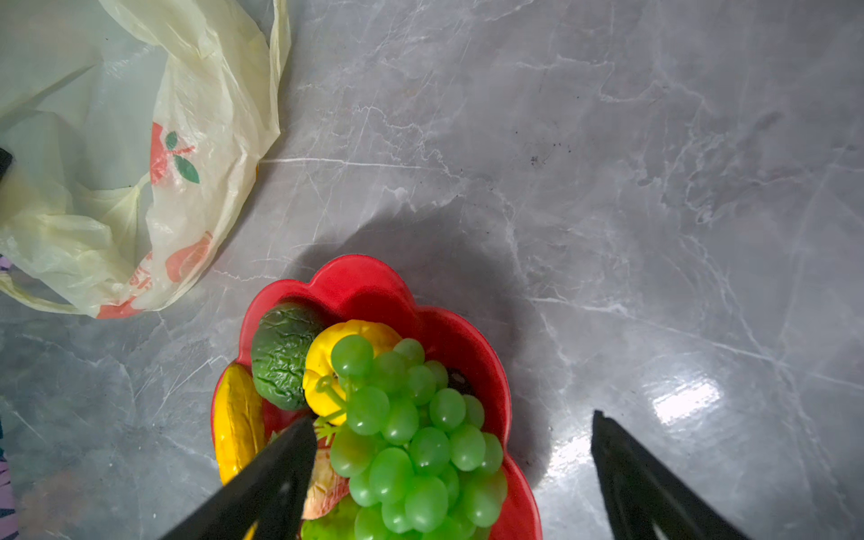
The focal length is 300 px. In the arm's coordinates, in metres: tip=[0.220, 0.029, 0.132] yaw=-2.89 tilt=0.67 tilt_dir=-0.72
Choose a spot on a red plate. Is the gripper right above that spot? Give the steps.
Red plate: at (355, 289)
Going straight down, the gripper lands at: (502, 372)
Error right in the picture ≈ -0.109 m
Error up in the picture ≈ 0.041 m
Picture right, in the arm's axes = (cos(yaw), sin(yaw)) = (cos(-2.89), sin(-2.89)) = (-0.969, -0.249)
Picture up, in the arm's axes = (-sin(yaw), cos(yaw)) = (0.249, -0.969)
Move = error right × picture right + error up × picture up = -0.109 × (-0.969, -0.249) + 0.041 × (0.249, -0.969) = (0.116, -0.013) m
New position = tip + move = (0.220, 0.029) + (0.116, -0.013) = (0.336, 0.016) m
Length of the move = √(0.116² + (-0.013)²) = 0.117 m
Lined up (within 0.02 m)? 0.117 ≥ 0.02, so no
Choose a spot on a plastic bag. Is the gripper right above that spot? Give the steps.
Plastic bag: at (202, 139)
Going straight down, the gripper lands at: (502, 372)
Error right in the picture ≈ -0.235 m
Error up in the picture ≈ 0.152 m
Picture right, in the arm's axes = (cos(yaw), sin(yaw)) = (cos(-2.89), sin(-2.89)) = (-0.969, -0.249)
Picture up, in the arm's axes = (-sin(yaw), cos(yaw)) = (0.249, -0.969)
Move = error right × picture right + error up × picture up = -0.235 × (-0.969, -0.249) + 0.152 × (0.249, -0.969) = (0.266, -0.089) m
New position = tip + move = (0.220, 0.029) + (0.266, -0.089) = (0.486, -0.060) m
Length of the move = √(0.266² + (-0.089)²) = 0.280 m
Lined up (within 0.02 m)? 0.280 ≥ 0.02, so no
